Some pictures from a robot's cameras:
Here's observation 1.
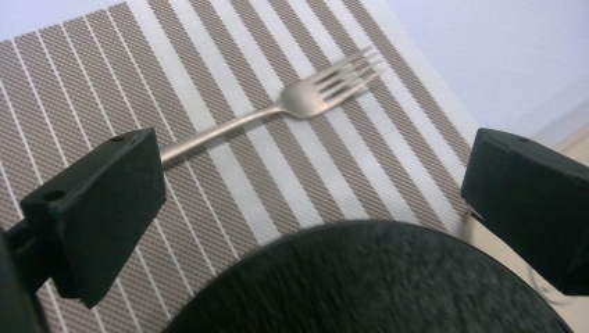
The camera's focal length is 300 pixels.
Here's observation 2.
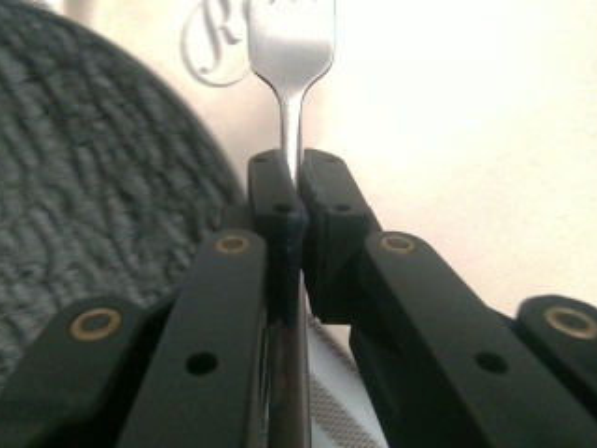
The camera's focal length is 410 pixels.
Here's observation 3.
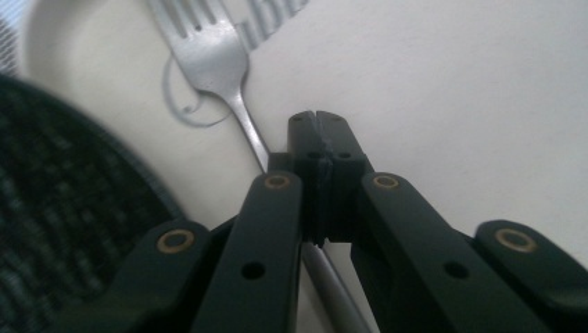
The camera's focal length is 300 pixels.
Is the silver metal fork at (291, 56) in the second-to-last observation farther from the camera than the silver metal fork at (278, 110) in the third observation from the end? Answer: no
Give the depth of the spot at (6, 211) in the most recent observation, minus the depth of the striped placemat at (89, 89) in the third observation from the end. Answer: -7.0 cm
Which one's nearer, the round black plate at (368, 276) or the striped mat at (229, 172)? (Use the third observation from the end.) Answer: the round black plate
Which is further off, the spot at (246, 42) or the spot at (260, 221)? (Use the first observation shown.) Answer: the spot at (246, 42)
